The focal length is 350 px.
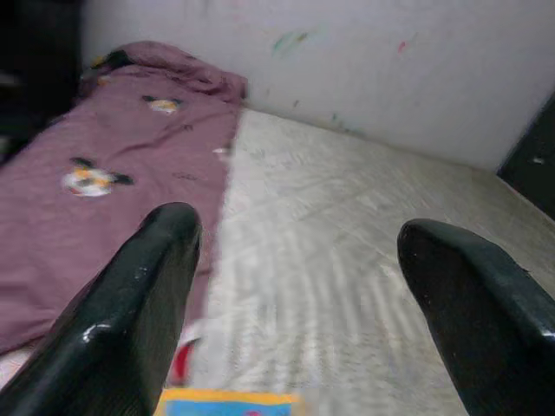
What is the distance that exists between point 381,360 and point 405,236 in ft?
1.72

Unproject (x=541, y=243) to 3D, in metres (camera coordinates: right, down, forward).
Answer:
(0.861, 0.121, 1.146)

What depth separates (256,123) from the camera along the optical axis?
1255 mm

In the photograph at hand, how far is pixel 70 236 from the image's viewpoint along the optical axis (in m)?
0.56

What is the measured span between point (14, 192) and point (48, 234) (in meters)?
0.14

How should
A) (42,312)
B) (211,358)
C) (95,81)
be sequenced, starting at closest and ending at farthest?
(42,312) → (211,358) → (95,81)

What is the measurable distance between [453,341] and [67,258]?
560 millimetres

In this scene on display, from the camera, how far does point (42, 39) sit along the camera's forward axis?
963 millimetres

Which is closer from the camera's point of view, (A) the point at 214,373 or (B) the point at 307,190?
(A) the point at 214,373

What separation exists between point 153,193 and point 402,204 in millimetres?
717

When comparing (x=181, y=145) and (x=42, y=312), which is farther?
(x=181, y=145)

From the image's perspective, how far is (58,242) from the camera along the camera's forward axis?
0.54 meters

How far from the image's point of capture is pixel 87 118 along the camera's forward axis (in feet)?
2.85

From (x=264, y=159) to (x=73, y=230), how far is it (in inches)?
22.49

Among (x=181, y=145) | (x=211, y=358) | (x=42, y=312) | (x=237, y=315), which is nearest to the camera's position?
(x=42, y=312)

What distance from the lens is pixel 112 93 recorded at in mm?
1030

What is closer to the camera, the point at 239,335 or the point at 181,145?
the point at 239,335

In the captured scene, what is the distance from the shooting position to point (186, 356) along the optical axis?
44.5 centimetres

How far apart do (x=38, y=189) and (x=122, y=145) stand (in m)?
0.23

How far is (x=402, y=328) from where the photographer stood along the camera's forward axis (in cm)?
62.5

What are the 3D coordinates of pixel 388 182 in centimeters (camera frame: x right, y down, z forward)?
(36.9, -8.1, 118.0)

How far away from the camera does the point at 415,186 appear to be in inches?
47.92

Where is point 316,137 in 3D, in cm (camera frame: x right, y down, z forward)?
(14.3, -26.2, 133.4)
